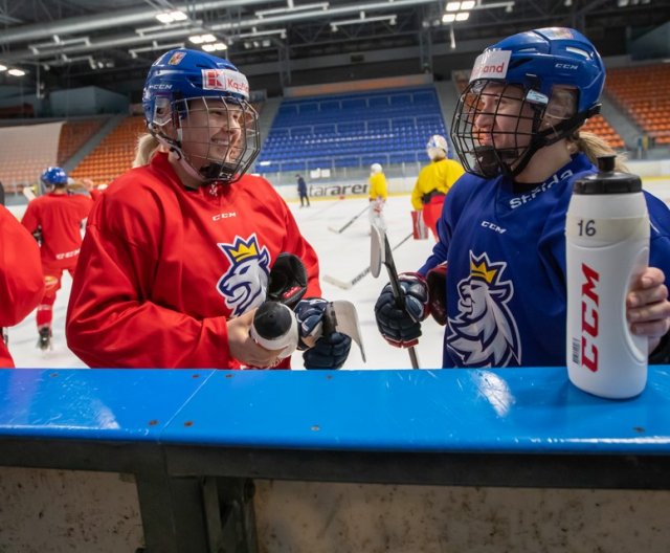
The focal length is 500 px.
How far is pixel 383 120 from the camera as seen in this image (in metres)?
17.1

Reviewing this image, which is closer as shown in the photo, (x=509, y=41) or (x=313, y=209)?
(x=509, y=41)

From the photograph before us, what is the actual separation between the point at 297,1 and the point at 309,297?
15212 millimetres

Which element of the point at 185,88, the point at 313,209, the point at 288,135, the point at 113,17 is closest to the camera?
the point at 185,88

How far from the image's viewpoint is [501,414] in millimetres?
548

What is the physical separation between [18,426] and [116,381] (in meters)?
0.13

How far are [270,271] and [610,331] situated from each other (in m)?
0.88

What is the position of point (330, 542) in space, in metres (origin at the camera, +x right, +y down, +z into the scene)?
(-0.01, 0.34, 0.65)

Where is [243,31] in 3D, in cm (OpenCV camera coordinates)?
(-297, -793, 1627)

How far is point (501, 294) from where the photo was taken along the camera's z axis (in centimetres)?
99

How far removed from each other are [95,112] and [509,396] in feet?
77.1

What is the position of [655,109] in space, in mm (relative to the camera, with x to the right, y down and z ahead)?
(9630, -5011, 15055)

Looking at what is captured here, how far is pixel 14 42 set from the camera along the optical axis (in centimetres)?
1459

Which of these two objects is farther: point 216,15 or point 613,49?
point 613,49

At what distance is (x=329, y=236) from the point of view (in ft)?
23.0

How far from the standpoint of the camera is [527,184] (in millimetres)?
1016

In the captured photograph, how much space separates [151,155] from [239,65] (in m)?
21.2

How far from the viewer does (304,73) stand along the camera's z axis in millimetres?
20188

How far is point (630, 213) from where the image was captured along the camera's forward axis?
519 mm

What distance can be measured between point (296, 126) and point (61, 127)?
932 centimetres

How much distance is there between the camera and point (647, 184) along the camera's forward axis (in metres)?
9.68

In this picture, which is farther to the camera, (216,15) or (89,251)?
(216,15)

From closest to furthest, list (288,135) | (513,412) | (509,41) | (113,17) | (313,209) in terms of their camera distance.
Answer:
(513,412), (509,41), (313,209), (113,17), (288,135)
